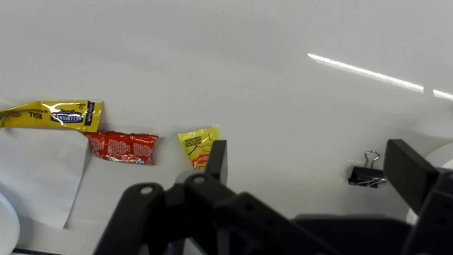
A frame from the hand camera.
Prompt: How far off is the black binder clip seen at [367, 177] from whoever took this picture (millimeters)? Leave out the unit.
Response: 307

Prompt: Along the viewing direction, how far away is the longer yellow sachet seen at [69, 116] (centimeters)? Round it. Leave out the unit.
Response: 26

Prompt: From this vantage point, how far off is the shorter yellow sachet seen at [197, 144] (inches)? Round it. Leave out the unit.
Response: 11

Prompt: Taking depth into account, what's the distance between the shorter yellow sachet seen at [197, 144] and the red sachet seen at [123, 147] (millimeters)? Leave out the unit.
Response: 68

